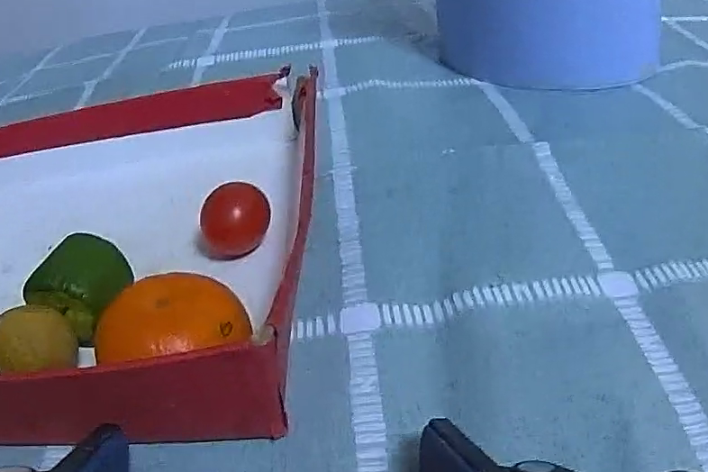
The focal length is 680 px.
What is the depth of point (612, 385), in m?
0.17
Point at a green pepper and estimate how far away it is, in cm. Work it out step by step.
Location: (78, 273)
Endpoints: (59, 312), (113, 243)
Size in the image = sqrt((113 - 59)**2 + (312 - 243)**2) = 88 px
Physical size ~ 3.0 cm
Depth = focal length * physical size / size in the image = 680 * 3.0 / 88 = 23.2 cm
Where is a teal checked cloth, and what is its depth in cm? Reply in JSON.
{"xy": [643, 262], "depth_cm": 21.0}
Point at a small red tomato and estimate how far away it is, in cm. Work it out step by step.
Location: (233, 219)
Endpoints: (235, 181), (235, 259)
Size in the image = 259 - 181 = 78 px
Physical size ~ 2.9 cm
Depth = focal length * physical size / size in the image = 680 * 2.9 / 78 = 25.3 cm
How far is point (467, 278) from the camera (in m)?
0.22
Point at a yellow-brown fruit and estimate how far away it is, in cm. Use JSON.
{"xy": [33, 339], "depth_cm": 19.8}
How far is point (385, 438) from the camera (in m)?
0.17
